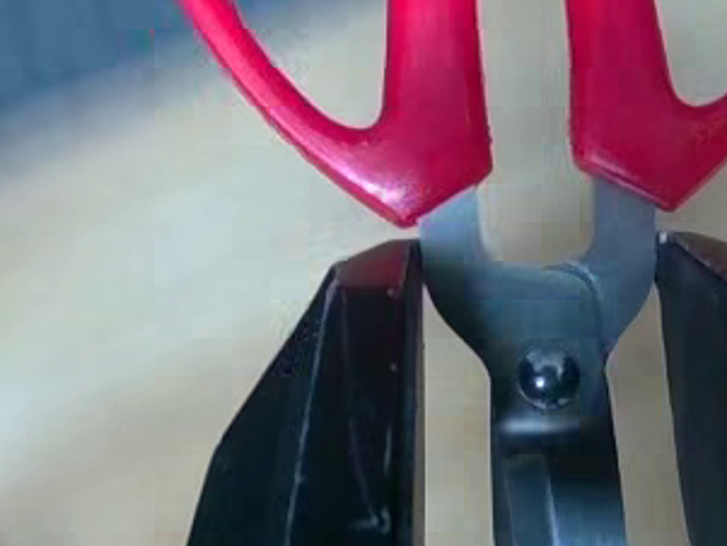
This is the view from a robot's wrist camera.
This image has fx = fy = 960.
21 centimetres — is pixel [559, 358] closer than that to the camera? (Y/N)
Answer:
Y.
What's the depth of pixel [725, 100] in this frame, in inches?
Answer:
About 3.8 inches from the camera.
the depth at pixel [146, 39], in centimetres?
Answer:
It's 29.2 centimetres away.
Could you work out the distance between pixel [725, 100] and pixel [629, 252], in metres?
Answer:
approx 0.019 metres
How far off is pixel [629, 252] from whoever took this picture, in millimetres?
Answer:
Somewhere near 98 millimetres.
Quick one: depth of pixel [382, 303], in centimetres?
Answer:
That's 8.9 centimetres.
